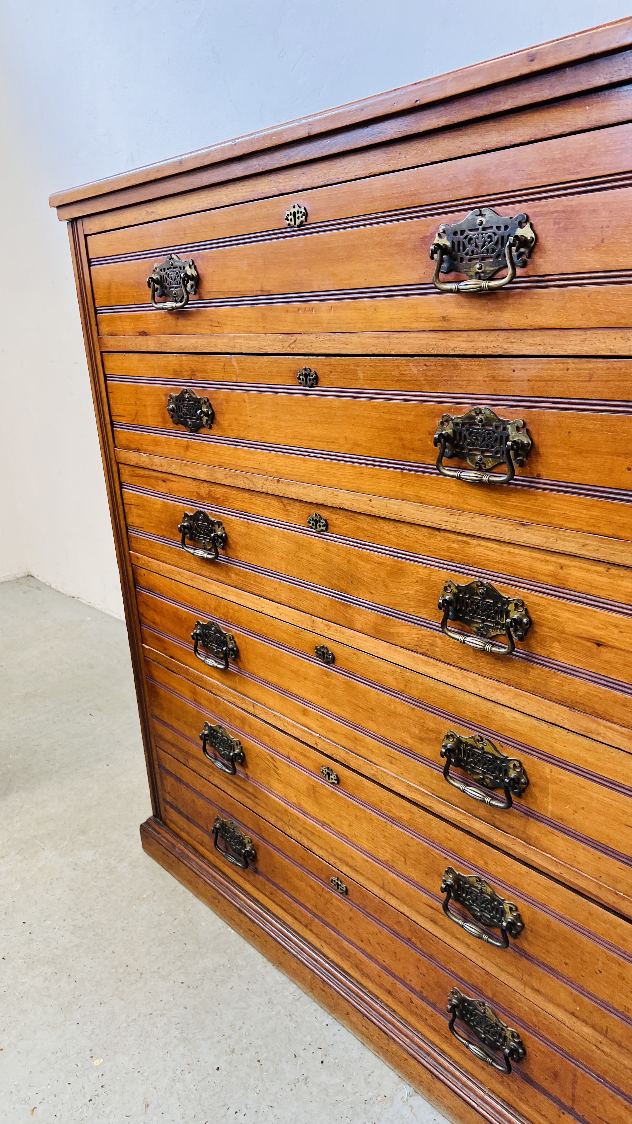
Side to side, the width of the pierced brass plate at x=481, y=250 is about 0.097 m.
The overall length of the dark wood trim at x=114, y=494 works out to 0.934 m.
